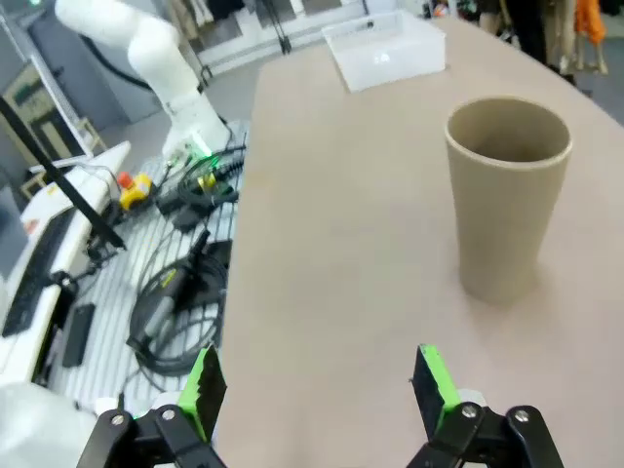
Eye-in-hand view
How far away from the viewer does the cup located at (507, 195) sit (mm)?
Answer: Roughly 183 mm.
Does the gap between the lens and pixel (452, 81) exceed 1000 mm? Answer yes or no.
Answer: no
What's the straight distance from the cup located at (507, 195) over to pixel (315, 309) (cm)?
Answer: It comes to 20.9 cm.
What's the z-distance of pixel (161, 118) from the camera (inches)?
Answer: Somewhere near 141.2 in.
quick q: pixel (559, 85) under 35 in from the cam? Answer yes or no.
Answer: yes
